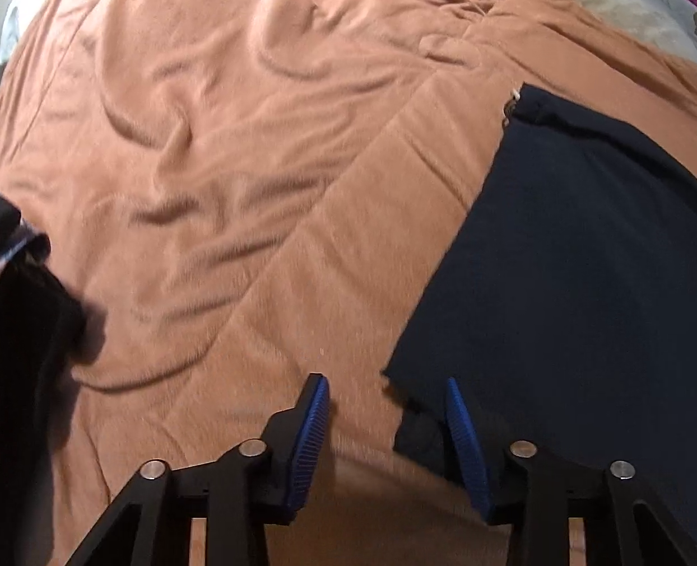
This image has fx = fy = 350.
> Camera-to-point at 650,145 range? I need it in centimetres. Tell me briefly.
16.9cm, roughly.
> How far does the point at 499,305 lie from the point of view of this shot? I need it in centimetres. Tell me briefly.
Looks like 14.1cm.
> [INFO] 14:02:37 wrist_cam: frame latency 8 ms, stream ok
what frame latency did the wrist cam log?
8 ms
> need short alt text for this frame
A two-fingered gripper with blue pads hovers over dark fabric on a wrinkled peach-orange blanket.
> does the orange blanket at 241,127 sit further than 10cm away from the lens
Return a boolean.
True
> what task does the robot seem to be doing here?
Handling or folding cloth
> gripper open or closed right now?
Open
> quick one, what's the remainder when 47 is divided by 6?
The remainder is 5, since 6 times 7 is 42.
